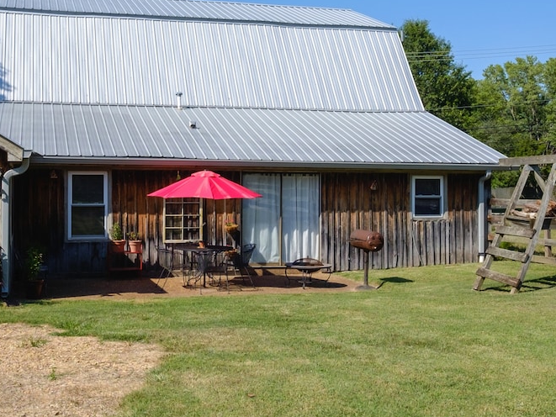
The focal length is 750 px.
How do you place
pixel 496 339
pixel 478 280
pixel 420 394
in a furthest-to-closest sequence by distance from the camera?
1. pixel 478 280
2. pixel 496 339
3. pixel 420 394

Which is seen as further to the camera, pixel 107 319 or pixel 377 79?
pixel 377 79

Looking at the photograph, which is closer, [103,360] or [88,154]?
[103,360]

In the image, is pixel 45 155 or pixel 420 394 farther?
pixel 45 155

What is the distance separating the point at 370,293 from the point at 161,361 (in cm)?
600

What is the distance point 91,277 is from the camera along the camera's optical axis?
14632 mm

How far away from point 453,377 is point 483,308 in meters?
4.32

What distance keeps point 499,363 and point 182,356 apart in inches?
129

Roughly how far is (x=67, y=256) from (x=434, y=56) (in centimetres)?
3832

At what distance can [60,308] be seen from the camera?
36.4 ft

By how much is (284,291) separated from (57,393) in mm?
7353

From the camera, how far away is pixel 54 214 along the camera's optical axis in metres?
14.5

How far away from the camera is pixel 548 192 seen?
42.1 feet

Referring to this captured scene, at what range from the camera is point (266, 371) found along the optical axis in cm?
746

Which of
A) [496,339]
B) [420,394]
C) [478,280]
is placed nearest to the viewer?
[420,394]

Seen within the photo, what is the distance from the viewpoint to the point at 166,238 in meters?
15.3

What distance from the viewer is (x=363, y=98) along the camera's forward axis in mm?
20167

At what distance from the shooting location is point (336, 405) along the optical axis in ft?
20.8

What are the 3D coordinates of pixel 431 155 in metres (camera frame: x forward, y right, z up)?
(16.47, 3.29, 1.15)

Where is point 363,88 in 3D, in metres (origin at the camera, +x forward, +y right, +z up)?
(20.45, 2.32, 3.26)

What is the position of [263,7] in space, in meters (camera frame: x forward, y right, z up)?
(23.55, -0.46, 6.37)

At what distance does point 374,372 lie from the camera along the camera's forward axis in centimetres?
746

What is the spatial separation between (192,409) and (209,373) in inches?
45.3
